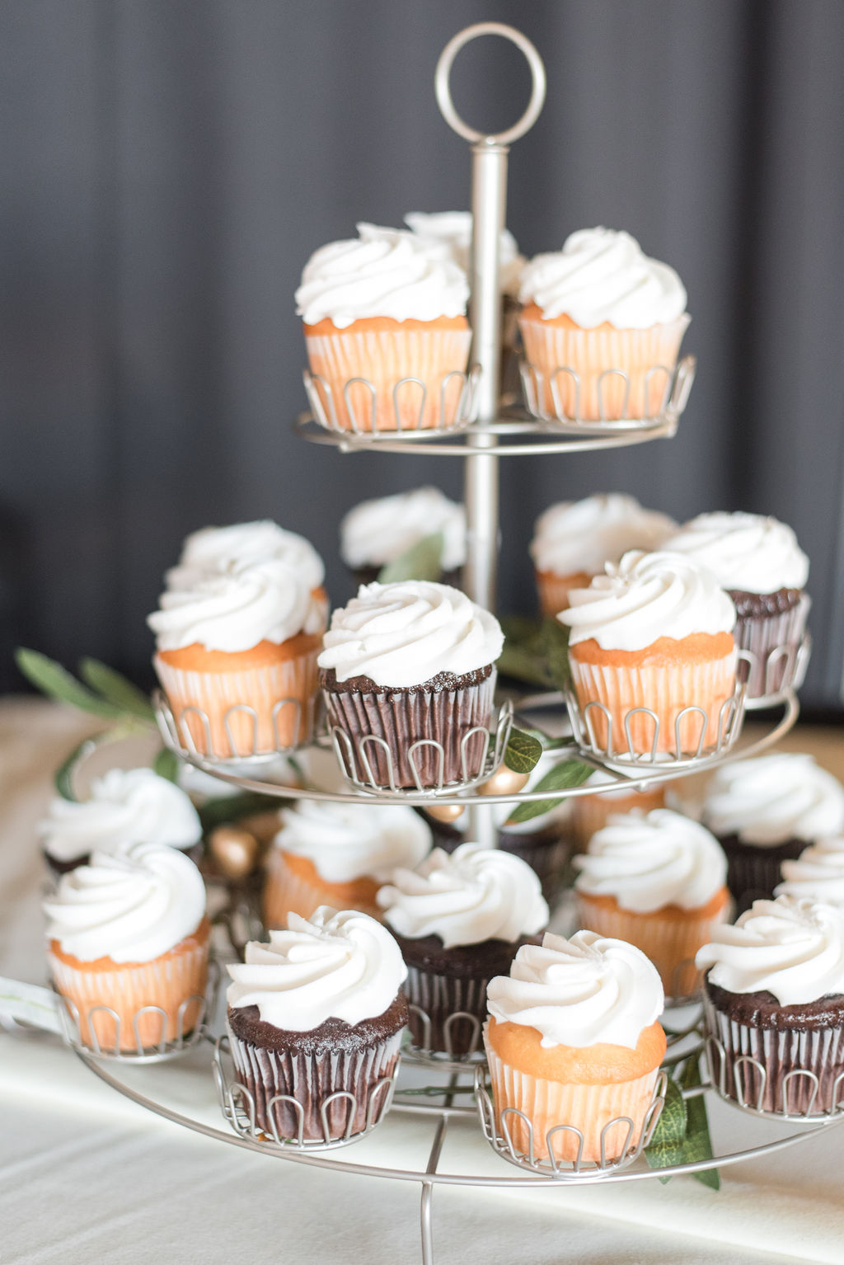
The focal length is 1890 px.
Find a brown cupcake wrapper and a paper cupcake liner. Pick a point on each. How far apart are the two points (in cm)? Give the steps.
Brown cupcake wrapper: pixel (315, 1088), depth ~ 69.0 cm
Paper cupcake liner: pixel (569, 1112), depth ~ 68.3 cm
Difference in the image plane ~ 9.2 cm
Depth difference = 69.0 - 68.3 = 0.7 cm
Straight-line distance = sqrt(difference in the image plane**2 + depth difference**2) = sqrt(9.2**2 + 0.7**2) = 9.2 cm
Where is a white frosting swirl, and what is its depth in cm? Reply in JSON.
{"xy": [410, 634], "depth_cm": 71.5}
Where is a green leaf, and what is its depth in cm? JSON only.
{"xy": [62, 684], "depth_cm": 90.4}
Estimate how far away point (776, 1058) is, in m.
0.707
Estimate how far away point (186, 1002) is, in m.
0.775
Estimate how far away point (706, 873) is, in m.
0.821
